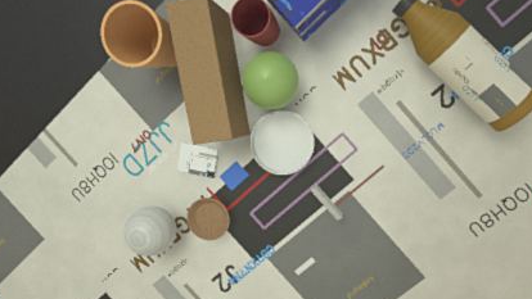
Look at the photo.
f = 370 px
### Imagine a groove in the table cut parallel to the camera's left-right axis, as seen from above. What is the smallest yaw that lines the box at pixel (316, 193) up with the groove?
48°

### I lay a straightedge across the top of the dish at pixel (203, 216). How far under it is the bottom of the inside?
8 mm

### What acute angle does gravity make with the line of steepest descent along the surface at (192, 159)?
90°

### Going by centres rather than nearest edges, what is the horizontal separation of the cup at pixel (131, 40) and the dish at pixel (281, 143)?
191 mm

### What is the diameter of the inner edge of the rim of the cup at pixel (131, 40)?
61 mm

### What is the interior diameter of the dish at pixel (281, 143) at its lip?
77 mm

